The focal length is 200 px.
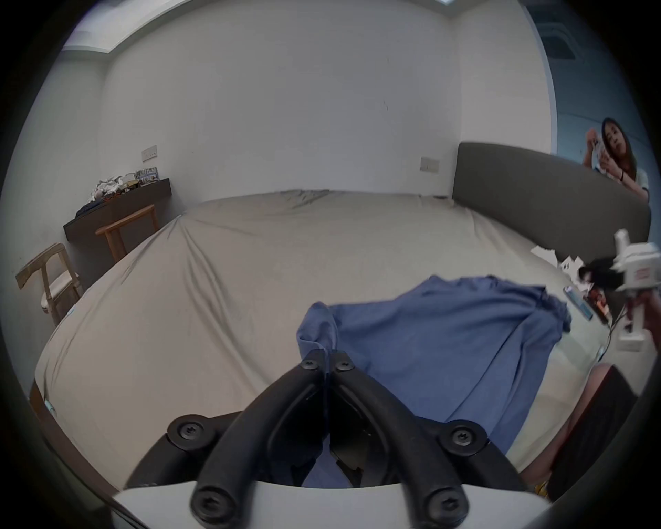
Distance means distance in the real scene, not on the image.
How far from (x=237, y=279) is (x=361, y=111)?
1297mm

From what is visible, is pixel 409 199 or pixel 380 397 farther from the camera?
pixel 409 199

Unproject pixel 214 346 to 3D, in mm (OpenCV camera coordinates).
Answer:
(-179, 125, 251)

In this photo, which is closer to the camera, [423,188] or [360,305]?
[360,305]

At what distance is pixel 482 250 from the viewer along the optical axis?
55.9 cm

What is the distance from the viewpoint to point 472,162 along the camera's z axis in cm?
104.2

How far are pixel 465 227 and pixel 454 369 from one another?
788 millimetres

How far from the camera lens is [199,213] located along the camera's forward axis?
0.92 m

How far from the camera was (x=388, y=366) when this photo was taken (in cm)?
20.7

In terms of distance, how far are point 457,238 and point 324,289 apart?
0.57 m

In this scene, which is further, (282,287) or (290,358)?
(282,287)

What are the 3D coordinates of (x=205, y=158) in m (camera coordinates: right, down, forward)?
(-0.873, -0.744, 1.056)

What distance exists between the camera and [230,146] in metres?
1.05

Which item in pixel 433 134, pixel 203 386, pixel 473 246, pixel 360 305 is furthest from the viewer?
pixel 433 134

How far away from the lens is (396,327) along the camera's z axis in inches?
10.39

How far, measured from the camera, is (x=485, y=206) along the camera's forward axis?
3.337 feet

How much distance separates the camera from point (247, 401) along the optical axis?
0.19 meters

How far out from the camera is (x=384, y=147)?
46.50 inches

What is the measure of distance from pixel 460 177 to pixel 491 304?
1.38 metres

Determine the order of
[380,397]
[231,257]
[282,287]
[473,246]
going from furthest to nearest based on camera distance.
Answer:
[473,246]
[231,257]
[282,287]
[380,397]

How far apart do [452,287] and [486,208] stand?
111.1 cm

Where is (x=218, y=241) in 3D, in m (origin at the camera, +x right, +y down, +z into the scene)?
(-0.375, -0.081, 0.586)

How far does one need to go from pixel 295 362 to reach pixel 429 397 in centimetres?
17.6
